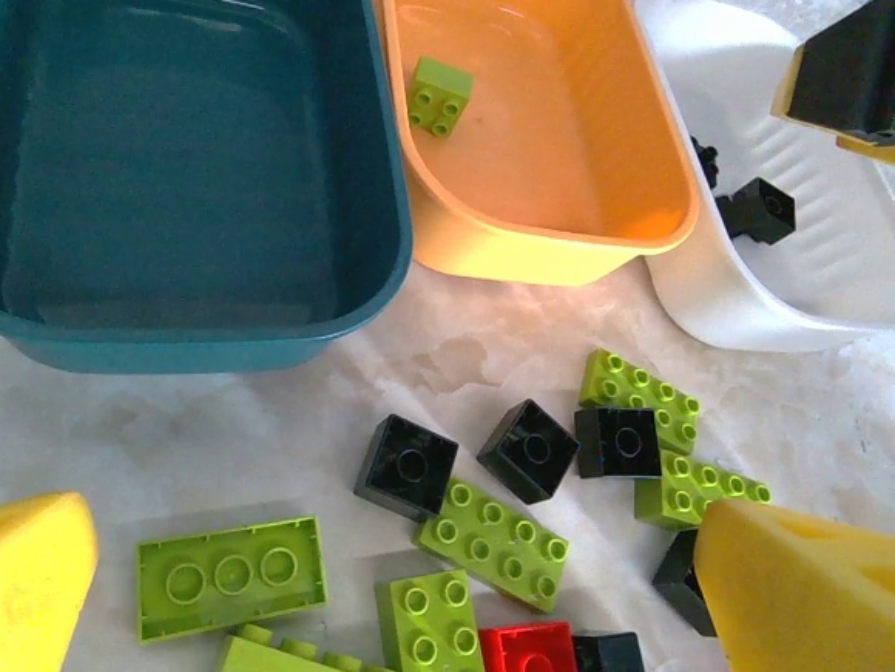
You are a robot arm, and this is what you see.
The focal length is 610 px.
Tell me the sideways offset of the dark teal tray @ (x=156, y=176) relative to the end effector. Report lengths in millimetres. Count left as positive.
111
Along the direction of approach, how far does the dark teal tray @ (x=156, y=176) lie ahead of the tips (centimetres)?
20.8
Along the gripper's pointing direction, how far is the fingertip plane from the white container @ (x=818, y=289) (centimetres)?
29.8
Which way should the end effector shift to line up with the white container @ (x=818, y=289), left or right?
right
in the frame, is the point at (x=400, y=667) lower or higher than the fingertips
lower
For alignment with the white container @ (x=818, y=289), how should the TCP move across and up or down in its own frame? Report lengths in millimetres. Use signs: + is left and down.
-282, 94
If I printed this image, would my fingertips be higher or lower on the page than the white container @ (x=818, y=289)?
lower
